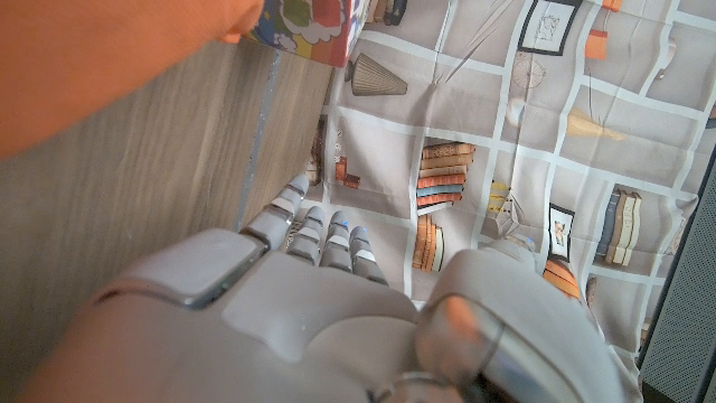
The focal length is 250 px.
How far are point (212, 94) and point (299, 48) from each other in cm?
7.2

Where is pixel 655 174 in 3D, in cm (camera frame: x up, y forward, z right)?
(7.4, 56.3, 66.0)

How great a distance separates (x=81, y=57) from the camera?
0.174 ft

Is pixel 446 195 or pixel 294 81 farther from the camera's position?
pixel 446 195

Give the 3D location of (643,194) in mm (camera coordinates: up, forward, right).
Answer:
(32, 569, 641)

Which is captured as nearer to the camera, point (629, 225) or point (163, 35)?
point (163, 35)

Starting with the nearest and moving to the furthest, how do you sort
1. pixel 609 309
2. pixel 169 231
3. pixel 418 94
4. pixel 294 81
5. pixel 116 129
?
pixel 116 129 → pixel 169 231 → pixel 294 81 → pixel 418 94 → pixel 609 309

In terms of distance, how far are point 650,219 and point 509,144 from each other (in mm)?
380

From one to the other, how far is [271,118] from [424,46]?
399 mm

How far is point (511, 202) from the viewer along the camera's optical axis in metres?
0.53

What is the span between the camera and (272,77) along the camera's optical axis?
0.27 m

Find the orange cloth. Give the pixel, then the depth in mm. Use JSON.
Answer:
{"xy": [101, 56], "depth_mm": 56}

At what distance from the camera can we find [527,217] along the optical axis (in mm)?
529

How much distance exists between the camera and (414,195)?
558mm

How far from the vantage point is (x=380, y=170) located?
541 millimetres

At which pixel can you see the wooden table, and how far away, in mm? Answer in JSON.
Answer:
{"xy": [133, 213], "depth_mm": 145}

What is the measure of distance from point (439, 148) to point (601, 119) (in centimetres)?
35.6

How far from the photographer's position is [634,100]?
1.766ft

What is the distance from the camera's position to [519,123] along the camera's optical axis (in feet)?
1.71
